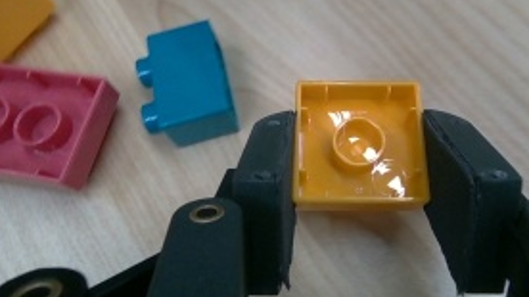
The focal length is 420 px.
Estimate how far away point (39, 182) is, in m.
0.121
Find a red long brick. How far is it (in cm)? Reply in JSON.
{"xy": [10, 129], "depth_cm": 11.8}
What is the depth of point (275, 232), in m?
0.073
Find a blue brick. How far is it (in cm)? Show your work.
Position in the image: (188, 83)
Endpoints: (168, 31), (196, 143)
Apparent span = √((196 − 168)² + (143 − 31)²) = 115 px
Actual span ≈ 3.4 cm
Distance from the camera = focal length × actual span / apparent span = 420 × 3.4 / 115 = 12.4 cm
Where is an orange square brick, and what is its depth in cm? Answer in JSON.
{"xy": [359, 158], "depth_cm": 9.0}
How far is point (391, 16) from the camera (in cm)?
14.1
